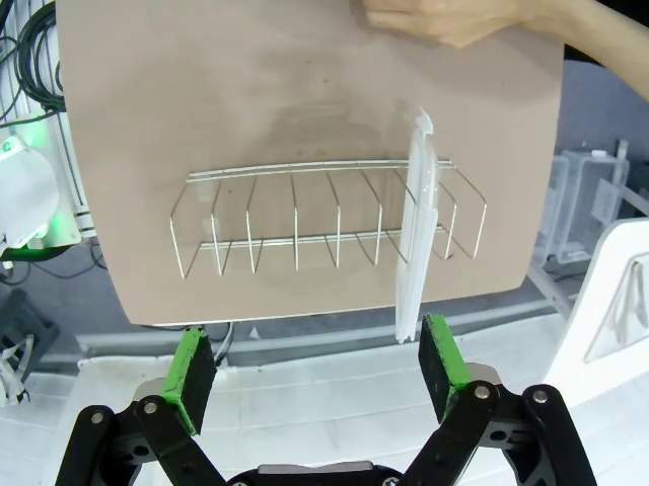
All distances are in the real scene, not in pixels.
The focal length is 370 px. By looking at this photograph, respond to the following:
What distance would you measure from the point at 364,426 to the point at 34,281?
177.1cm

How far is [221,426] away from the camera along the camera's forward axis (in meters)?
1.46

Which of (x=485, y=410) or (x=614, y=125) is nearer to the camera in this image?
(x=485, y=410)

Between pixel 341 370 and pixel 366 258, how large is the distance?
1.36 metres

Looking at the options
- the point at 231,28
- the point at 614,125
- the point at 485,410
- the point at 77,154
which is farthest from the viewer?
the point at 614,125

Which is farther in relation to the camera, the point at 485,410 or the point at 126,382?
the point at 126,382

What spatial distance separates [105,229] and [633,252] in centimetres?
90.2

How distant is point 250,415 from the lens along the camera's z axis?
4.958 feet

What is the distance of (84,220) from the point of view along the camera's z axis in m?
0.54

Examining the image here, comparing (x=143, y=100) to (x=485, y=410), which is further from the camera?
(x=143, y=100)

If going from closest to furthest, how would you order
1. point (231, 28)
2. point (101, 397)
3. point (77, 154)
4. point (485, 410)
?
point (485, 410)
point (231, 28)
point (77, 154)
point (101, 397)

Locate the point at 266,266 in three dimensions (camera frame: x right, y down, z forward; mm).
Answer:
(-78, 21, 453)

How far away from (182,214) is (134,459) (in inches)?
13.84

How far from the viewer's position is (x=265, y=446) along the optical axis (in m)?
1.38

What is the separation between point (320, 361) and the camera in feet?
5.74

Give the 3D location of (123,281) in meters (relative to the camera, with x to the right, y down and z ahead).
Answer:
(-0.277, 0.043, 0.443)

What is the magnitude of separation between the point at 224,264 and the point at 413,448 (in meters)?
1.27

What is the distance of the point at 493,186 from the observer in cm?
42.9

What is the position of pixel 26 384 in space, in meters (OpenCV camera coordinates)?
(-1.793, 0.799, 1.548)

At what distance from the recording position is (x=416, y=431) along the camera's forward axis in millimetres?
1388

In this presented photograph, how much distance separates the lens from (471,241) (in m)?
0.47

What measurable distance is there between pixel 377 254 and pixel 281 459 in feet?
4.05

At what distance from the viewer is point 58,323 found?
160.3 cm
